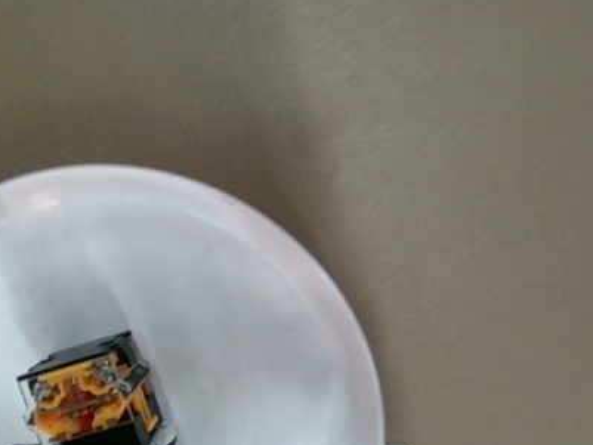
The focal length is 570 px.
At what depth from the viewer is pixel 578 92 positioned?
201 millimetres

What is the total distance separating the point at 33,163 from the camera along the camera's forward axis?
0.19 metres

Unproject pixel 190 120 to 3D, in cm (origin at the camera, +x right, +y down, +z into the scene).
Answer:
(-3.6, -3.5, 19.5)

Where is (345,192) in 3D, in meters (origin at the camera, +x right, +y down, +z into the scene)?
(0.016, -0.010, 0.200)

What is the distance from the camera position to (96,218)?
0.615ft

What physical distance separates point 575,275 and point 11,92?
206 mm

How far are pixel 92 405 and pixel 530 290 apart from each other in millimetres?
154

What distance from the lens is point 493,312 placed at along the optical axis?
0.21 meters

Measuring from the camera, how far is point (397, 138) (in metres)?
0.20

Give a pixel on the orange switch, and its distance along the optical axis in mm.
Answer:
(98, 441), 174 mm

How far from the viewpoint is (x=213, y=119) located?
0.20m

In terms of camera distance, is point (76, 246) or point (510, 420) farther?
point (510, 420)

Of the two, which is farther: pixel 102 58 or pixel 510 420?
pixel 510 420

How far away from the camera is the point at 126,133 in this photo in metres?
0.19

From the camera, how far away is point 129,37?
0.19m

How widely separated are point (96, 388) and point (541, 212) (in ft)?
0.53

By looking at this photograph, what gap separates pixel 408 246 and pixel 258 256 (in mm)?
53

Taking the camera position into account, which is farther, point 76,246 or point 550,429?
point 550,429
